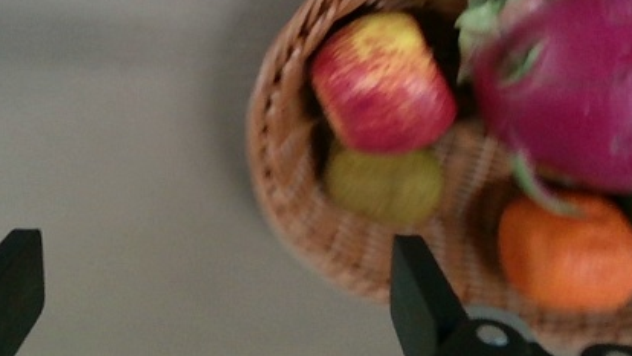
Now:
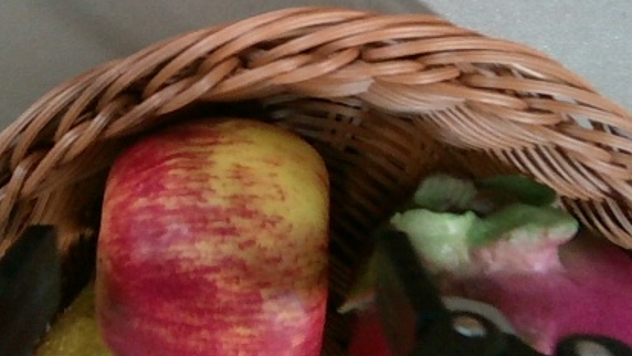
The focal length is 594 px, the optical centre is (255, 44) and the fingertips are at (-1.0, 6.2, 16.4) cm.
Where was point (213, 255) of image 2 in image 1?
[374, 80]
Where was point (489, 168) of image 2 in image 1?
out of view
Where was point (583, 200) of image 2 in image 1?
out of view
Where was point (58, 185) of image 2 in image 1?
[293, 93]
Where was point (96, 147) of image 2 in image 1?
[300, 66]
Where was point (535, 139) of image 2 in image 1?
out of view
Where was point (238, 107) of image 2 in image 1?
[356, 13]
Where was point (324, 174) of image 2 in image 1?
[411, 21]
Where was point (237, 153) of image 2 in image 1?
[362, 33]
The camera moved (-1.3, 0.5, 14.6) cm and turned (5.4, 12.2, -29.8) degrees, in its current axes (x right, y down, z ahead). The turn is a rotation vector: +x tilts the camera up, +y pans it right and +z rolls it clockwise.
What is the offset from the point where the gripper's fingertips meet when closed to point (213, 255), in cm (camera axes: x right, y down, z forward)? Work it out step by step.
In image 1: (374, 80)
Lens distortion: small
Without the rotation = (374, 80) rotated by (-5.4, -12.2, 29.8) degrees = (204, 156)
Disparity in y = 156 - 255 = -99 px
Pixels from centre = 156 - 44 = 112 px
Depth = (focal length × move down - pixels from centre × move ahead) / disparity = (594 × 0.5 - 112 × 14.6) / (-99) = (297 - 1635.2) / (-99) = -1338.2 / (-99) = 13.5 cm
Right of the camera = (x - centre x) × depth / focal length = (213 - 255) × 13.5 / 594 = -1.0 cm
Down from the camera = (y - centre y) × depth / focal length = (255 - 44) × 13.5 / 594 = 4.8 cm
Offset = (right, down, depth) - fingertips = (-1.0, 4.8, 13.5) - (-1.0, 6.2, 16.4) = (0.0, -1.4, -2.9) cm
If I closed now, would that point be between the fingertips? maybe
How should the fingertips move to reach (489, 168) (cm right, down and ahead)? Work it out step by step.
In image 1: out of view, so can't triangulate
Depth by eye ≈ 18.8 cm
Right of the camera = (x - centre x) × depth / focal length = (489 - 255) × 18.8 / 594 = 7.4 cm
Down from the camera = (y - centre y) × depth / focal length = (168 - 44) × 18.8 / 594 = 3.9 cm
Offset = (right, down, depth) - fingertips = (7.4, 3.9, 18.8) - (-1.0, 6.2, 16.4) = (8.4, -2.3, 2.4) cm
If I closed now, would that point be between the fingertips? no
